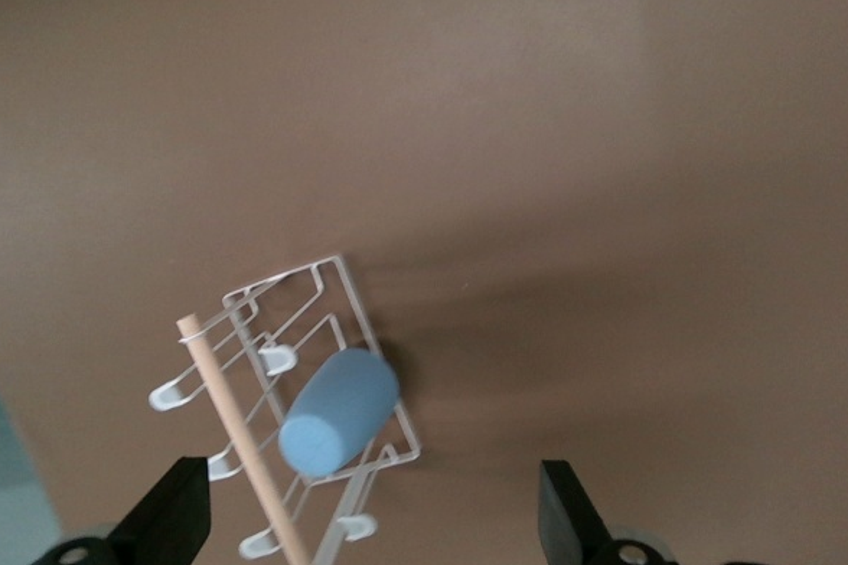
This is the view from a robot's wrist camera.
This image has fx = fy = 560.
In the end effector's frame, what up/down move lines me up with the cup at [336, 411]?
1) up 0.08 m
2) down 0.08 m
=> 2
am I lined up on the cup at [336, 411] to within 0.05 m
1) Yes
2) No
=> 2
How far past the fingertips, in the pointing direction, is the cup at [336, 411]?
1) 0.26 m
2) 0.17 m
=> 1
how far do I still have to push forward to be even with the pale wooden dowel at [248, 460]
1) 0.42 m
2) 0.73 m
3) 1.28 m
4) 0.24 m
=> 4
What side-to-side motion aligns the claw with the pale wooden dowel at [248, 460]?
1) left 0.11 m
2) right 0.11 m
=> 1
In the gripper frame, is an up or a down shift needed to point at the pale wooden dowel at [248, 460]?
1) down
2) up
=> 1
